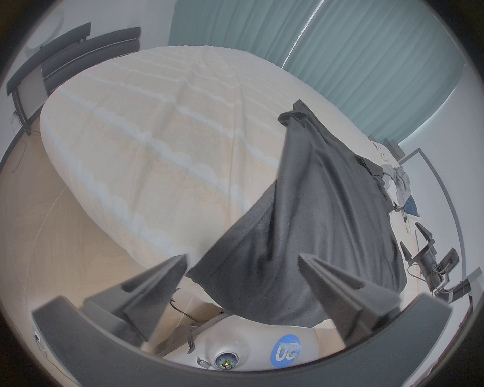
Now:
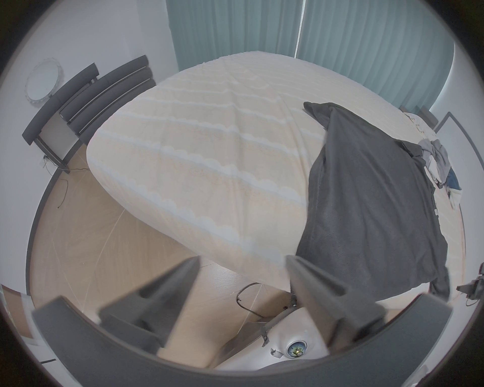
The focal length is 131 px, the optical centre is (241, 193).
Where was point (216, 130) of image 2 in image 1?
[154, 99]
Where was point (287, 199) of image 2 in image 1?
[198, 178]
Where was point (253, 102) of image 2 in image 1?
[209, 83]
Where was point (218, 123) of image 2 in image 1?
[160, 93]
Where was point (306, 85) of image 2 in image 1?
[276, 86]
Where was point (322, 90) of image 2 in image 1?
[291, 95]
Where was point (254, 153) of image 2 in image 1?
[181, 124]
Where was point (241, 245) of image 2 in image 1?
[127, 222]
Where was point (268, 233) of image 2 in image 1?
[161, 214]
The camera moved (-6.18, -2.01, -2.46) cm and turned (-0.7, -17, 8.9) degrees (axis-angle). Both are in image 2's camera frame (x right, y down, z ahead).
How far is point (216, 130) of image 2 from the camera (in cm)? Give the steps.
In image 1: (154, 99)
Lens distortion: too large to triangulate
Depth by eye ≈ 20.8 cm
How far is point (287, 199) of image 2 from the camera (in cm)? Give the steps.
In image 1: (198, 178)
Lens distortion: small
Corrected for the turn = (198, 178) rotated by (0.7, 17, -8.9) degrees = (236, 181)
Disparity in x = 236 − 287 = -51 px
Pixels from centre = 236 − 241 = -5 px
Depth = (focal length × move right − pixels from centre × move ahead) ÷ disparity = (131 × (-6.18) − (-5) × (-2.46)) ÷ (-51) = (-809.58 − 12.3) ÷ (-51) = -821.88 ÷ (-51) = 16.1 cm
